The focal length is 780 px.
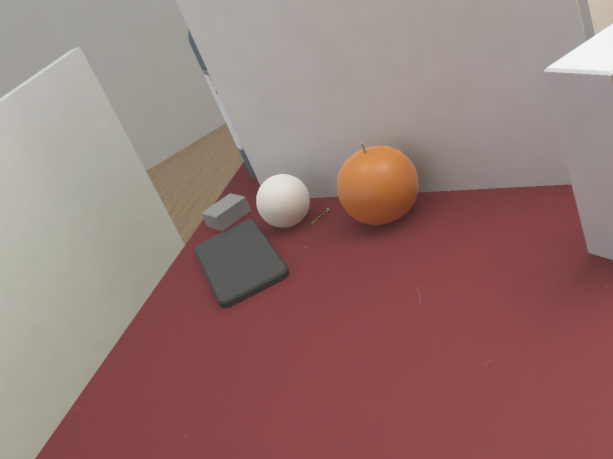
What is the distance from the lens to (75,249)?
123.9cm

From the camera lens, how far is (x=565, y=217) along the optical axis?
2.123ft

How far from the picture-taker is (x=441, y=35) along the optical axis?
67.2 centimetres

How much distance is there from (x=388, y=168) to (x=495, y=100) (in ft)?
0.370

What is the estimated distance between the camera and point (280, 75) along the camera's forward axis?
794 mm

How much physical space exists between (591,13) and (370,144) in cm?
25.6

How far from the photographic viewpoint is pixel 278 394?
1.930ft

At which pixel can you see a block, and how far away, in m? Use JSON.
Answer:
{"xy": [226, 212], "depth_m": 0.885}

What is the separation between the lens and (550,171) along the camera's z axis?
693 millimetres

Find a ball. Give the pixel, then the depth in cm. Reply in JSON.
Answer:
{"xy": [282, 200], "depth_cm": 79.5}

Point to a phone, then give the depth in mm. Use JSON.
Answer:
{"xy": [240, 263], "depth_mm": 781}

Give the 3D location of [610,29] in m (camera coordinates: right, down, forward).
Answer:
(0.212, -0.140, 0.539)

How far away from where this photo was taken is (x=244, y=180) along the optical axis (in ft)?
3.275

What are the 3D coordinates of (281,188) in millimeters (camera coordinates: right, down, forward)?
(-25, -42, 798)

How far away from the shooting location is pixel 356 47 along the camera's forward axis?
2.381ft

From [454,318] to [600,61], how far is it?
0.696ft

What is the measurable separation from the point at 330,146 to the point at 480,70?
197mm
